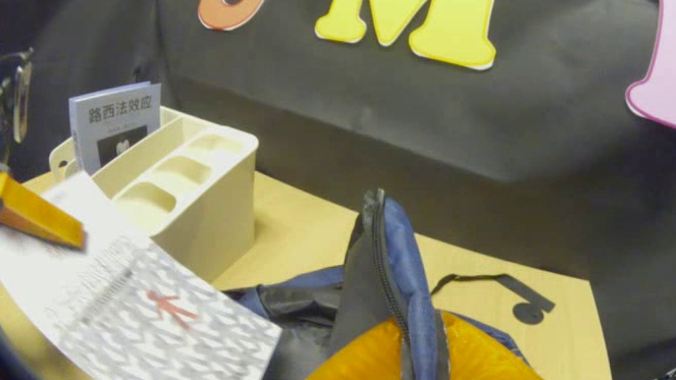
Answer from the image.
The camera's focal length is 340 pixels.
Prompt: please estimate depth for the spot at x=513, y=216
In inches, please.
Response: around 19.6 inches

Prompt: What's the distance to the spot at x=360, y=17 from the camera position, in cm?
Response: around 54.6 centimetres

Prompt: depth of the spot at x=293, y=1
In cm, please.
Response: around 62.2 centimetres

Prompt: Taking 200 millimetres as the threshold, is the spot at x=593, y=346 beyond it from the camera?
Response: yes

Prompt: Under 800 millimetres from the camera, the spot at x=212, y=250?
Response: yes

